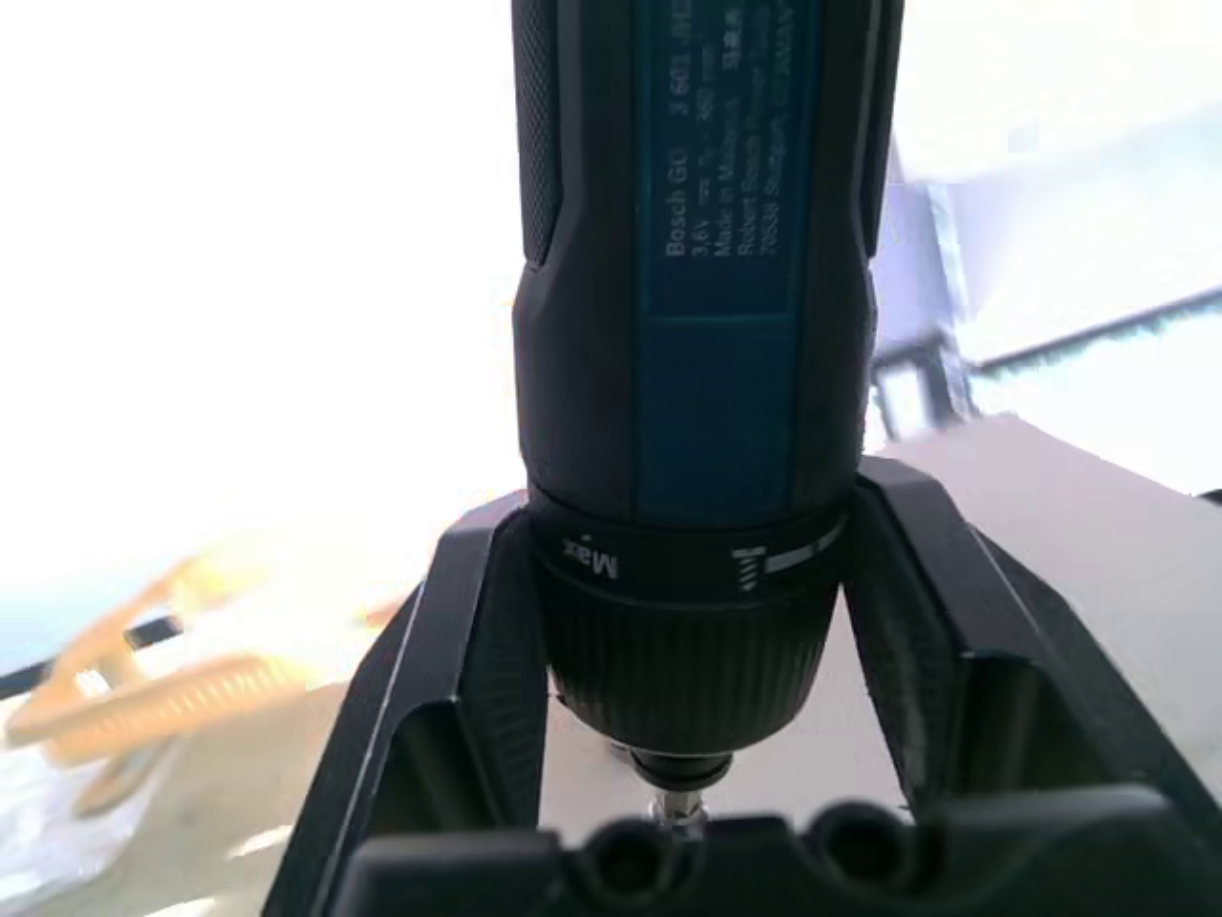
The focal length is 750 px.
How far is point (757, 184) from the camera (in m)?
0.06
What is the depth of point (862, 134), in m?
0.06
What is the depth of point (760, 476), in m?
0.07
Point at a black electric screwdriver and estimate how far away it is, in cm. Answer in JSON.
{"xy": [701, 138], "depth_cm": 5.9}
